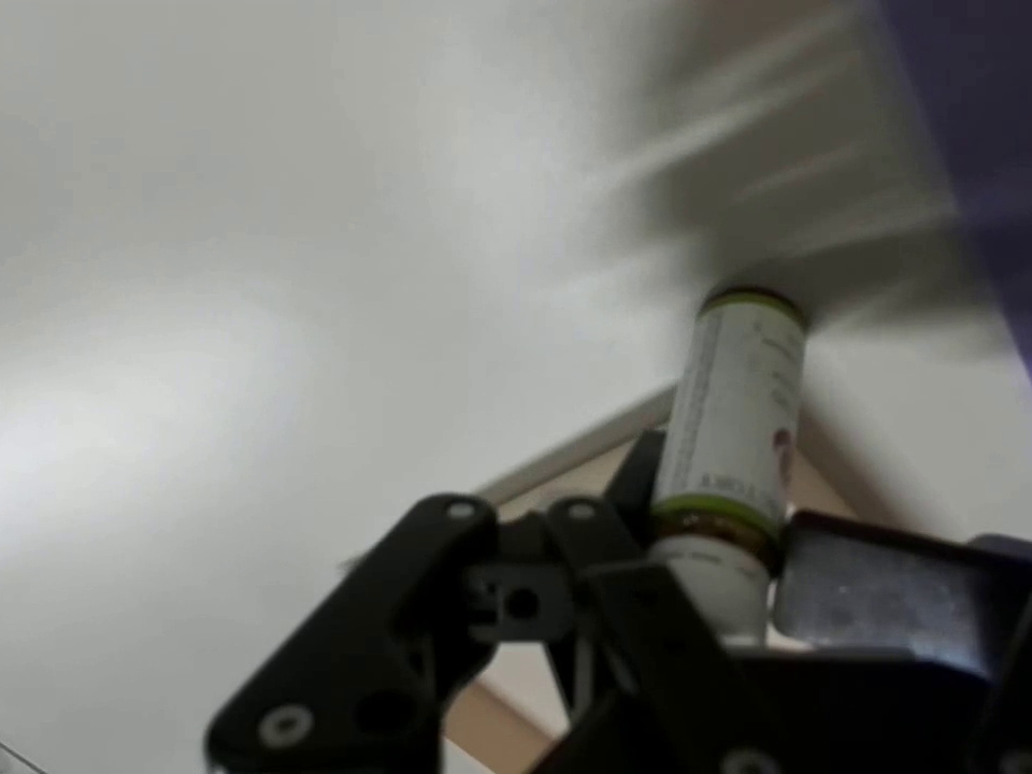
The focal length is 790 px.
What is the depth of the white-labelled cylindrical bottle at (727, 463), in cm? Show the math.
True size ~ 2.2 cm
Edge pixels: (662, 453), (789, 474)
Size in pixels = sqrt((789 - 662)**2 + (474 - 453)**2) = 129 px
Depth = focal length * true size / size in pixels = 790 * 2.2 / 129 = 13.5 cm
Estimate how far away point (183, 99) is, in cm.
18.2
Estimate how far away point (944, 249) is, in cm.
15.3
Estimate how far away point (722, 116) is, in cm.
14.9
